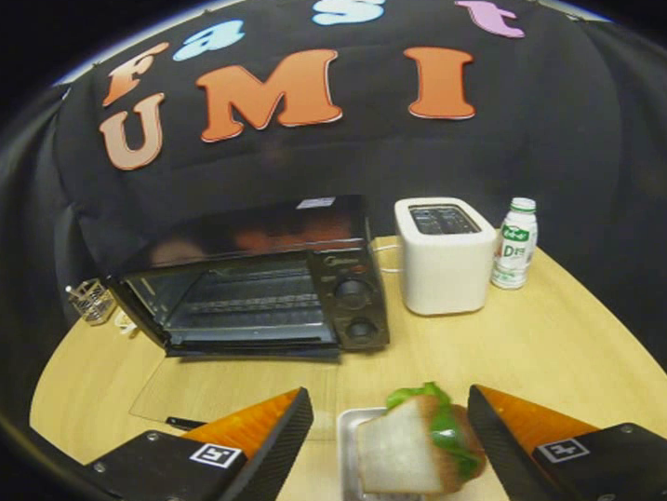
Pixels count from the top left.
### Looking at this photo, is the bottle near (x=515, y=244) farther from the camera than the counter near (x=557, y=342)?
Yes

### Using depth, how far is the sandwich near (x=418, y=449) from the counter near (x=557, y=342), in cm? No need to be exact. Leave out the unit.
30

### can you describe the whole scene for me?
a gripper with two orange and black fingers is reaching over a light wooden table, with a sandwich on a small tray between its fingertips. behind it are a black toaster oven, a white toaster and a white and green bottle. colourful letters are stuck on a black curtain at the back.

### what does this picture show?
it shows a gripper's view of a tabletop with kitchen appliances and some food, in front of a dark backdrop with big letters on it.

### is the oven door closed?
yes, the glass door looks shut.

